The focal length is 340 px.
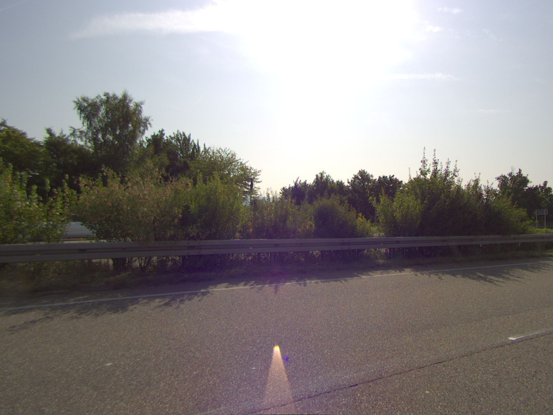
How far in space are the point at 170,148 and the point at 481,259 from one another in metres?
34.6

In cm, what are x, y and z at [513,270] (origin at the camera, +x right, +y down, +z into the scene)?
(628, 160, 869)

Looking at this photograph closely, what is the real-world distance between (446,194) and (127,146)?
984 inches

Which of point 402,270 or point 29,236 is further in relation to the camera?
point 402,270

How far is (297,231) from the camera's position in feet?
28.1

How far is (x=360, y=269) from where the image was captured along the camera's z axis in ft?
27.6

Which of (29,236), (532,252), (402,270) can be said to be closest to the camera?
(29,236)

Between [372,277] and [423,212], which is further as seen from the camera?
[423,212]

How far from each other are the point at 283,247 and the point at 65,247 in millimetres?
4418

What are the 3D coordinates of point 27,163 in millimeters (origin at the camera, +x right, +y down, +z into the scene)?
(-15527, -2661, 22218)

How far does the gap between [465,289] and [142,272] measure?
6.59 meters

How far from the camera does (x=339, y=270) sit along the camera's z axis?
27.1 ft

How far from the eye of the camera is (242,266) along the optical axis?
7.98m

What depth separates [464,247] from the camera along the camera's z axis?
11.5 m

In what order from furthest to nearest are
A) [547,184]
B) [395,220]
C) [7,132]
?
[547,184] → [7,132] → [395,220]

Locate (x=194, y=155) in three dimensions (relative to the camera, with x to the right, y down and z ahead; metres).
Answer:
(-9.72, -5.91, 41.25)

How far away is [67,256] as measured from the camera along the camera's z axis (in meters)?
6.41

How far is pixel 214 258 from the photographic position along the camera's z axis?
770 centimetres

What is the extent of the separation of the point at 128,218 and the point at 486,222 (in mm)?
11355

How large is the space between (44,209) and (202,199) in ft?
11.1

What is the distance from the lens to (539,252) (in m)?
12.0

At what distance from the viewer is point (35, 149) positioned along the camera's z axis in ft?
74.9

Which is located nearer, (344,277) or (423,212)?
(344,277)
